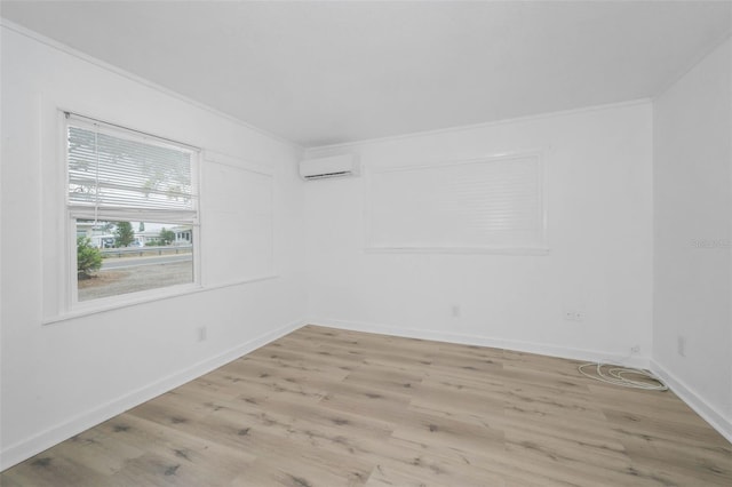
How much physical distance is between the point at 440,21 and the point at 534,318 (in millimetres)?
2823

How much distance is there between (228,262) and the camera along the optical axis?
3031 millimetres

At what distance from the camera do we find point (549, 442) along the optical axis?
5.80 feet

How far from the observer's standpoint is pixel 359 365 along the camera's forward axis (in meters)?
2.89

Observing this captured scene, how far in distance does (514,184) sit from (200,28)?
2.99 metres

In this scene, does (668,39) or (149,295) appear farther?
(149,295)

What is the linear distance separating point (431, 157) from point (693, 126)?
6.93 ft

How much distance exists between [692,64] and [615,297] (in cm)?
193

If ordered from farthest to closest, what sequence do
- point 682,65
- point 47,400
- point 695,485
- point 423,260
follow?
1. point 423,260
2. point 682,65
3. point 47,400
4. point 695,485

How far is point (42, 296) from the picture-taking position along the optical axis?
69.8 inches

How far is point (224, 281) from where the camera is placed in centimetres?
299

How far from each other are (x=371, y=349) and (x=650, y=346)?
2.62 m

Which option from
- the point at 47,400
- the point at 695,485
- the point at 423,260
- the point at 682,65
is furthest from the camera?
the point at 423,260

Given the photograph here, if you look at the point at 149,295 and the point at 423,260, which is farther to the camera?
the point at 423,260

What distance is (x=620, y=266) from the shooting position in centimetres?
281

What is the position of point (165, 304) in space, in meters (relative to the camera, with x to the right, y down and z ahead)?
(-1.64, 0.50, 2.44)

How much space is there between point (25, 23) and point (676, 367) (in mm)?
4956

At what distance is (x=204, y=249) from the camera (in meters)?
2.79

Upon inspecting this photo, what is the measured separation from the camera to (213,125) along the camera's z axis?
2.85 metres

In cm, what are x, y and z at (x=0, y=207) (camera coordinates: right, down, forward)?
(-199, -20, 162)

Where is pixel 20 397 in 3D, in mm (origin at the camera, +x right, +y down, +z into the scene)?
(-1944, 864, 1671)

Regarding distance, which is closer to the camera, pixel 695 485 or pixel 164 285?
pixel 695 485

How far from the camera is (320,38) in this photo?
1829 mm
